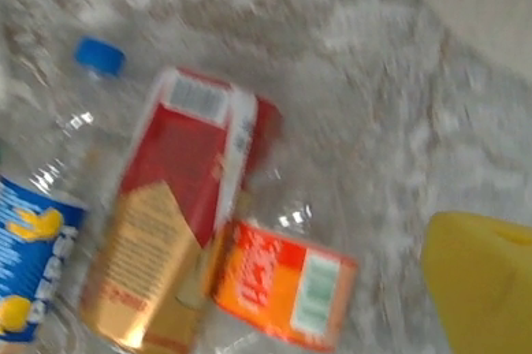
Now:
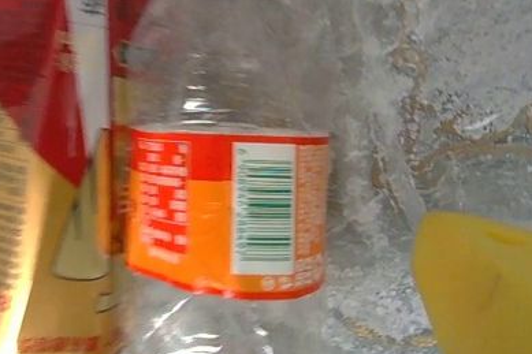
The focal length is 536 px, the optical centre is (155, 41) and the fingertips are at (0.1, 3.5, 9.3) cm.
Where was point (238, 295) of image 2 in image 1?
[291, 340]
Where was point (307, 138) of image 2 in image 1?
[347, 260]
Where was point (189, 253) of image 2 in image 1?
[266, 307]
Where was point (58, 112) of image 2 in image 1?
[205, 202]
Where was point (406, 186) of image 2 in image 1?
[394, 308]
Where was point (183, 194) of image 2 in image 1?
[270, 272]
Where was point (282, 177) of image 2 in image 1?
[330, 278]
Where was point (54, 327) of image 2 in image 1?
[166, 331]
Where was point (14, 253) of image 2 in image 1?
[156, 278]
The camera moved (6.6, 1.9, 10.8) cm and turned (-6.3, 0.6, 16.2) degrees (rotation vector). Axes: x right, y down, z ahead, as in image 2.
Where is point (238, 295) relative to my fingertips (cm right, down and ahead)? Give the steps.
In image 1: (291, 340)
Lens distortion: small
With the camera's turn undone = (291, 340) rotated by (6.3, -0.6, -16.2) degrees = (345, 221)
Parallax in x = 345 - 238 = 107 px
Pixels from centre = 345 - 155 = 190 px
Depth = (focal length · move right - pixels from centre · move ahead) / parallax = (536 · 6.6 - 190 · 10.8) / 107 = (3537.6 - 2052) / 107 = 1485.6 / 107 = 13.9 cm
Right of the camera = (x - centre x) · depth / focal length = (238 - 155) · 13.9 / 536 = 2.2 cm
Down from the camera = (y - centre y) · depth / focal length = (295 - 41) · 13.9 / 536 = 6.6 cm
From the fingertips = (right, down, depth) - fingertips = (2.2, 6.6, 13.9) - (0.1, 3.5, 9.3) = (2.1, 3.1, 4.6) cm
Is that point where the fingertips would close? no
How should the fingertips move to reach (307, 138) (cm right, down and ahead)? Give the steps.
In image 1: (347, 260)
Lens distortion: too large to triangulate
Depth by eye ≈ 14.2 cm
Right of the camera = (x - centre x) · depth / focal length = (307 - 155) · 14.2 / 536 = 4.0 cm
Down from the camera = (y - centre y) · depth / focal length = (138 - 41) · 14.2 / 536 = 2.6 cm
From the fingertips = (right, down, depth) - fingertips = (4.0, 2.6, 14.2) - (0.1, 3.5, 9.3) = (3.9, -0.9, 4.9) cm
Is that point where the fingertips would close? no
